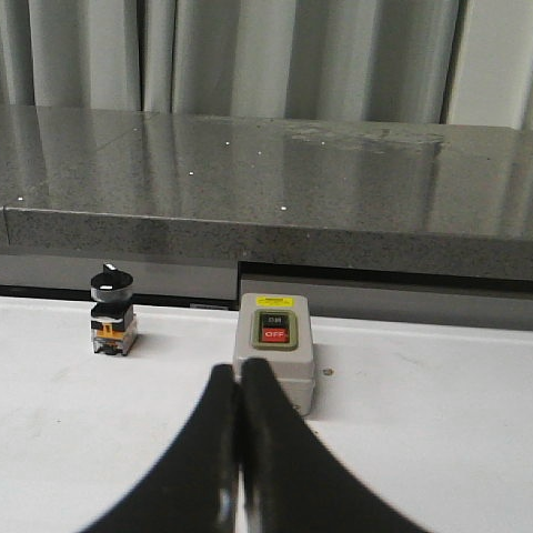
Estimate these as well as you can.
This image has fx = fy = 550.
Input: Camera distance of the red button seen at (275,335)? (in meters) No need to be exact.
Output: Roughly 0.40 meters from the viewpoint.
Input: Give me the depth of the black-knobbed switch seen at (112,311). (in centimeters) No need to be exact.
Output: Close to 45 centimeters.
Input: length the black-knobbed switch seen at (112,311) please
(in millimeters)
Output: Estimated 76 millimeters.
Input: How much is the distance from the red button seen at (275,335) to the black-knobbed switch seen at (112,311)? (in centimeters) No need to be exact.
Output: Straight line: 14 centimeters.
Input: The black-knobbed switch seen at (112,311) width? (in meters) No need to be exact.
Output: 0.03 meters wide.
